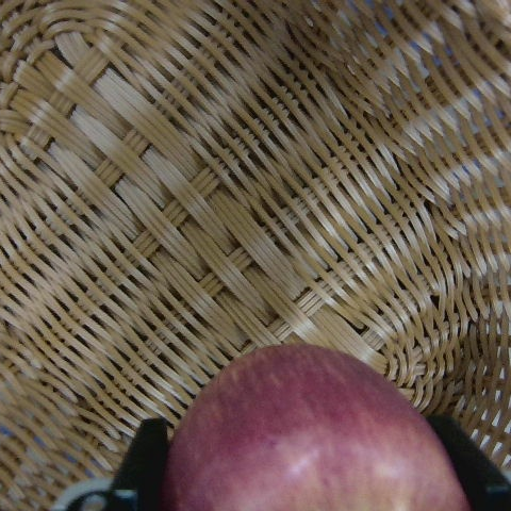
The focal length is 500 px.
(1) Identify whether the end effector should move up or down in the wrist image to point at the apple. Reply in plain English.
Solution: The answer is up.
